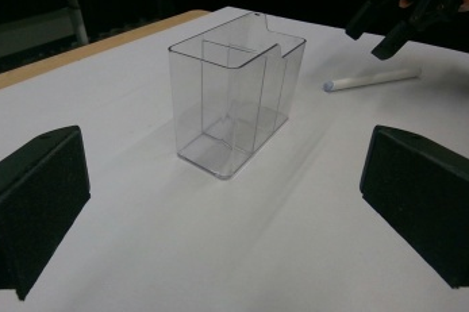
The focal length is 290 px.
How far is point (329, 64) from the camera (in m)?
0.450
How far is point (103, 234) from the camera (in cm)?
21.4
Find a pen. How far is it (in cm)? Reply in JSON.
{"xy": [372, 79], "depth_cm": 38.5}
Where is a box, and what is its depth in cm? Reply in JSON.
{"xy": [234, 99], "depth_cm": 20.5}
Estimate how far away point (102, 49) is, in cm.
55.7
